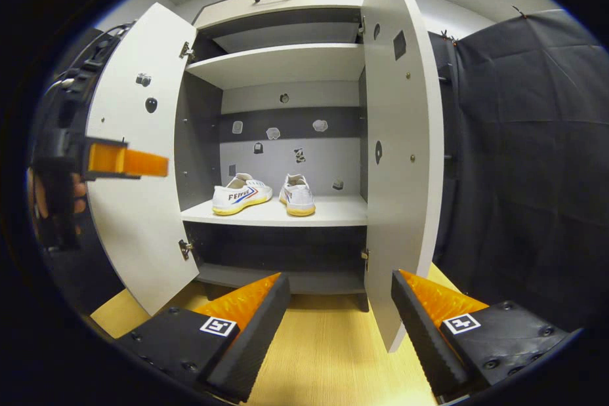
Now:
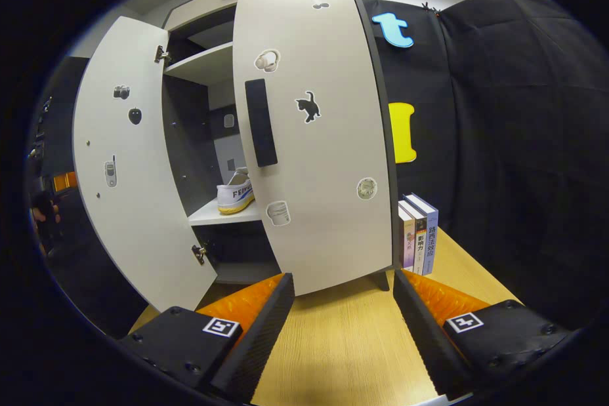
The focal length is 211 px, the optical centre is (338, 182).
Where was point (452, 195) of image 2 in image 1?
[446, 230]
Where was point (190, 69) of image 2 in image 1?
[211, 70]
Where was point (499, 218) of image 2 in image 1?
[489, 253]
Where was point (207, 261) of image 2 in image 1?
[191, 257]
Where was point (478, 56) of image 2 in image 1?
[488, 90]
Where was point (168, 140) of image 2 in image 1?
[178, 134]
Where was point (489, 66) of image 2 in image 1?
[497, 101]
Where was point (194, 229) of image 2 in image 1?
[185, 224]
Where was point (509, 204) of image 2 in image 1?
[501, 239]
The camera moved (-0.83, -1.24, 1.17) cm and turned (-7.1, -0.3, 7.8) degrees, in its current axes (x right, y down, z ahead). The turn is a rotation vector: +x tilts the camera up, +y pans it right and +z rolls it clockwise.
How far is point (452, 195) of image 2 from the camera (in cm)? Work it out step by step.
Match in image 1: (446, 230)
Lens distortion: too large to triangulate
Depth by eye ~ 104.8 cm
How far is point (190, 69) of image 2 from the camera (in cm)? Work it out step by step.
Match in image 1: (211, 70)
Lens distortion: too large to triangulate
Depth by eye ~ 37.5 cm
